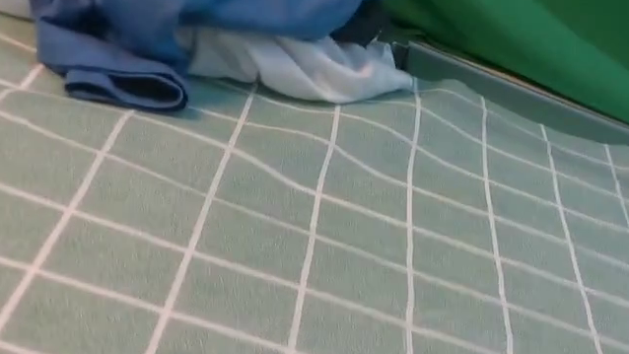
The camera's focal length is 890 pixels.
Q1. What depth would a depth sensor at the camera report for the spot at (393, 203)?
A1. 45.9 cm.

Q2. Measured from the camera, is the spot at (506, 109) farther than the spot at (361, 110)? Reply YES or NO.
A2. YES.

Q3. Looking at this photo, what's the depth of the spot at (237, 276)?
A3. 36.7 cm.

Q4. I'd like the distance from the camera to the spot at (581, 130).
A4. 63.1 cm.

